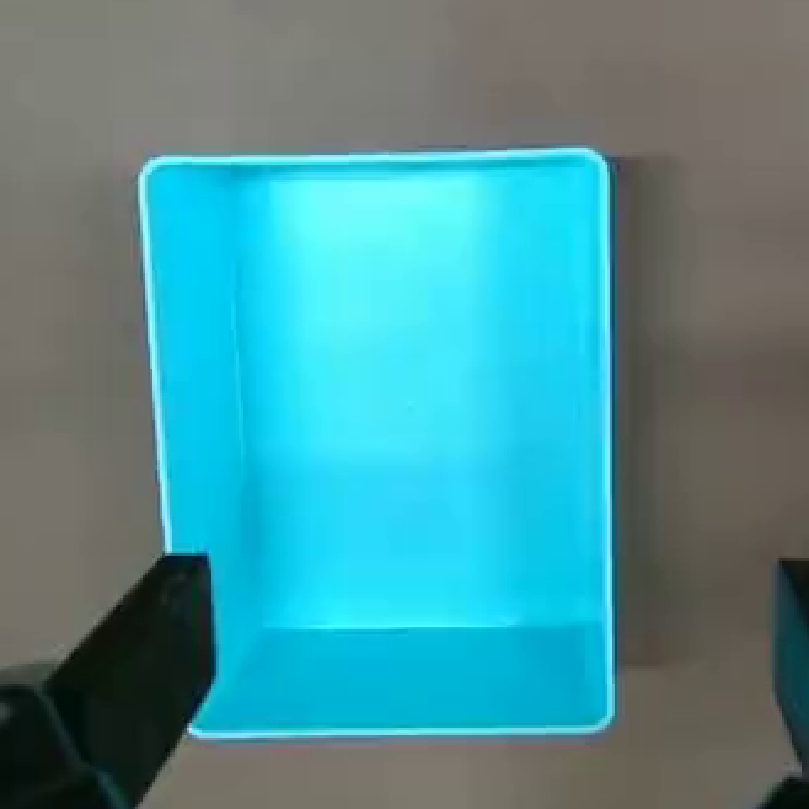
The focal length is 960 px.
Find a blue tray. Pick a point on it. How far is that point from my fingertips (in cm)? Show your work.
Where the fingertips would meet: at (499, 574), depth: about 15.6 cm
Blue tray: at (379, 330), depth: about 60.0 cm
Forward = object depth - fingertip depth = 60.0 - 15.6 = 44.4 cm
Right of the fingertips: about -9.9 cm
Down from the fingertips: about -0.9 cm
Total distance = sqrt(forward^2 + right^2 + down^2) = sqrt(44.4^2 + (-9.9)^2 + (-0.9)^2) = 45.5 cm
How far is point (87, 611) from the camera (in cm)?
62.5
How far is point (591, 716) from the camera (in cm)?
53.9
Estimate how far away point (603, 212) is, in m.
0.491
